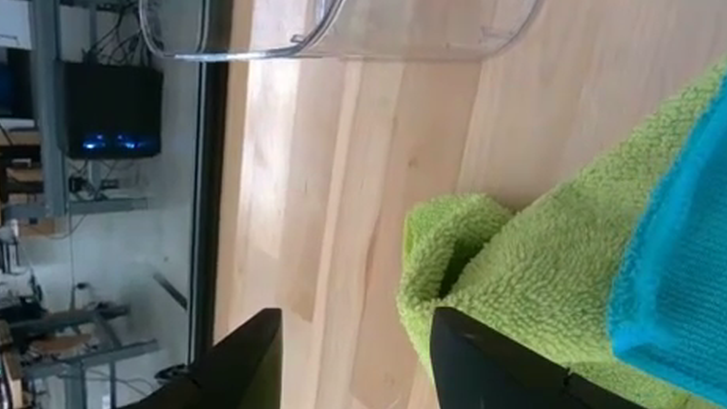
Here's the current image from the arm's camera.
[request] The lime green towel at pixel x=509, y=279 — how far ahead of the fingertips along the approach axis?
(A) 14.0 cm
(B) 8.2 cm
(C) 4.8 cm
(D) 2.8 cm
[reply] C
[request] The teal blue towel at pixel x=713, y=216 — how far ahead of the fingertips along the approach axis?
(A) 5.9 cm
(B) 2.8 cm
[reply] B
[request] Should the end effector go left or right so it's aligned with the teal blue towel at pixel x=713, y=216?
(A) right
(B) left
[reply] A
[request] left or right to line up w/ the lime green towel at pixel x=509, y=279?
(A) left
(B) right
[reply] B
